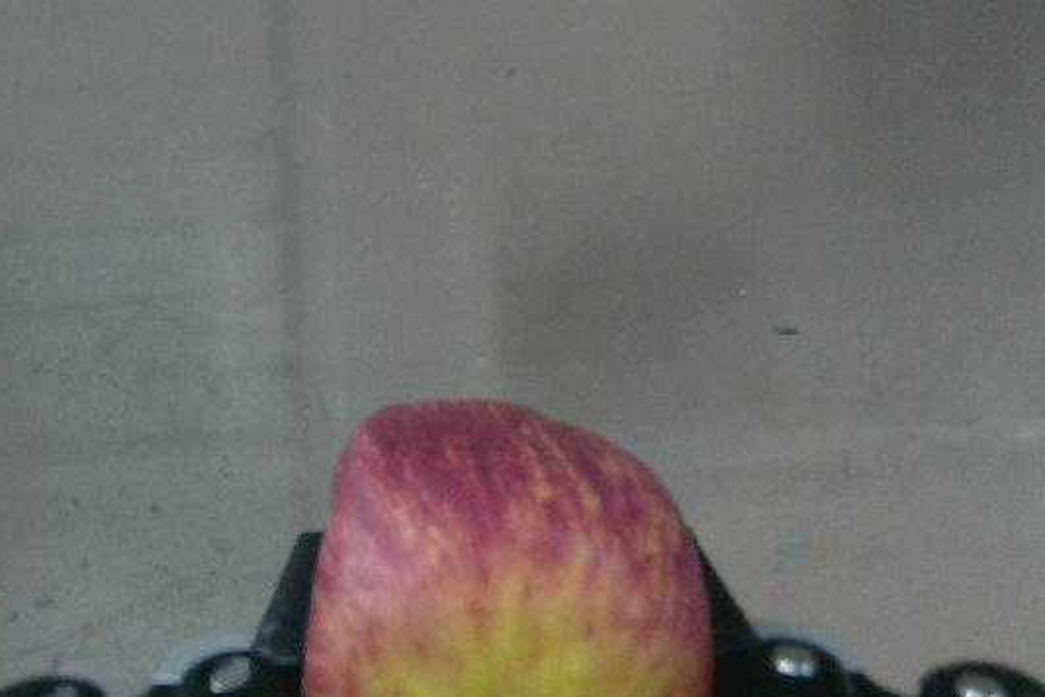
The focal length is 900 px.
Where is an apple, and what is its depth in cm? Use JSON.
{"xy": [507, 572], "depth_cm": 11.3}
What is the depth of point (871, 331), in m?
0.245
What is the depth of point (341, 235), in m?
0.247
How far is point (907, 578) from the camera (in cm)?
24.7
